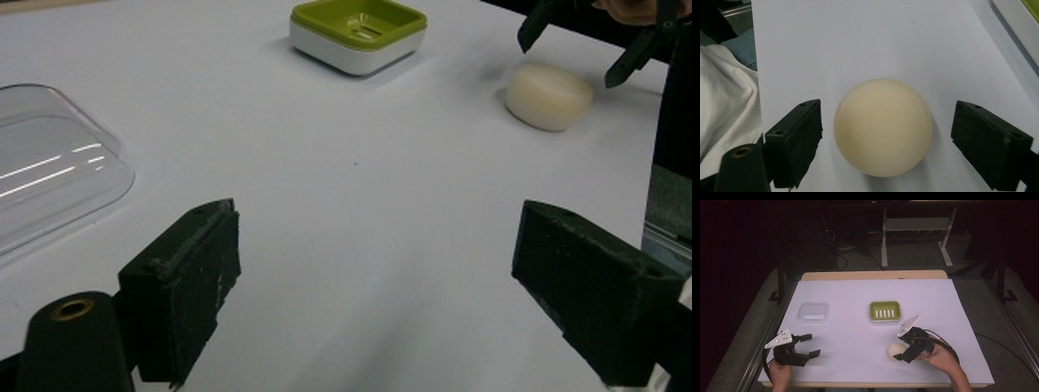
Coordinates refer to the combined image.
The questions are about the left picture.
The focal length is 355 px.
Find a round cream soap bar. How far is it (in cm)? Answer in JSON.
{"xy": [549, 96], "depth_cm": 28.6}
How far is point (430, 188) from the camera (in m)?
0.229
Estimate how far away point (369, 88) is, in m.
0.310
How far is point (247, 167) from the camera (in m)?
0.217
